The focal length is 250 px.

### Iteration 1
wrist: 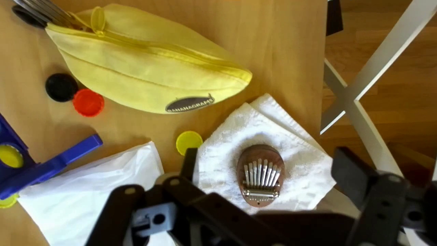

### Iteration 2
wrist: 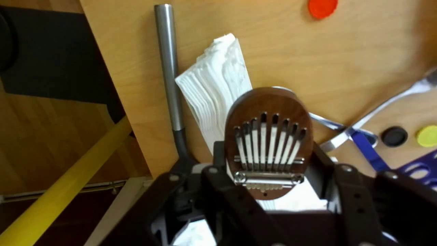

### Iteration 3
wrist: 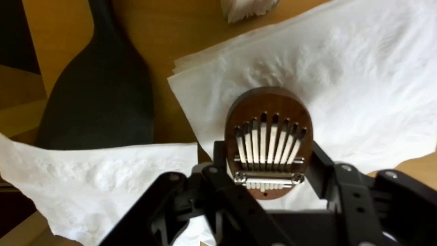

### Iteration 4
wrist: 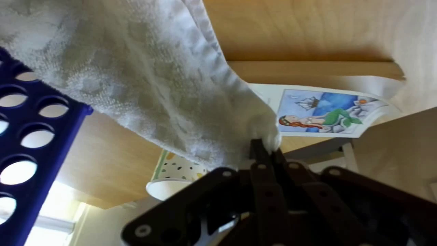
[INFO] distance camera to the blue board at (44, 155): 21.6 cm
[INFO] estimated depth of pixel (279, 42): 27.7 cm
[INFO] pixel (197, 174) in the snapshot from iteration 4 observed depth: 36.3 cm
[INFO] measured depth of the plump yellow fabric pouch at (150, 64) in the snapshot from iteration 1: 23.4 cm
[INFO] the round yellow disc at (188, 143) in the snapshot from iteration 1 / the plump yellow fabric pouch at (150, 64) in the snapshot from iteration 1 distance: 10.3 cm
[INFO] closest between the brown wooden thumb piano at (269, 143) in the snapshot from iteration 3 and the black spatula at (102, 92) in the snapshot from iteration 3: The brown wooden thumb piano
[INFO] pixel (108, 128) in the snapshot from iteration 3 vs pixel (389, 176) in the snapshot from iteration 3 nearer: Pixel (389, 176) in the snapshot from iteration 3
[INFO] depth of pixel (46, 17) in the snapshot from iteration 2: 102.7 cm
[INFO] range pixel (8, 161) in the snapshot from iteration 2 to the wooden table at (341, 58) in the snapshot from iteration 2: 183.1 cm
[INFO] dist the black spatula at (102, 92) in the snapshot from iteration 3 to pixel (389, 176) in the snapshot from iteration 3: 19.7 cm
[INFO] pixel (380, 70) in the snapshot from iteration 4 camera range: 28.6 cm
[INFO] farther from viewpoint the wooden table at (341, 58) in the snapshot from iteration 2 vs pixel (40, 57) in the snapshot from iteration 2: Pixel (40, 57) in the snapshot from iteration 2
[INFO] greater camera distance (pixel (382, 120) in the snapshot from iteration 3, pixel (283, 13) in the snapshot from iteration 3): Pixel (283, 13) in the snapshot from iteration 3
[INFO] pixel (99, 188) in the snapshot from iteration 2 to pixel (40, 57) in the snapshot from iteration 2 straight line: 72.6 cm
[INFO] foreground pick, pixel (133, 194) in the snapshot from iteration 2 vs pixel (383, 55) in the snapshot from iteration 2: Pixel (383, 55) in the snapshot from iteration 2
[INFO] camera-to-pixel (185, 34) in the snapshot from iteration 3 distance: 20.2 cm
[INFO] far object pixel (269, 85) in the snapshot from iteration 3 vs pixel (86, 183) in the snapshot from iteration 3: Pixel (86, 183) in the snapshot from iteration 3
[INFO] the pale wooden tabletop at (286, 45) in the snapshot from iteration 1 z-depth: 28.2 cm
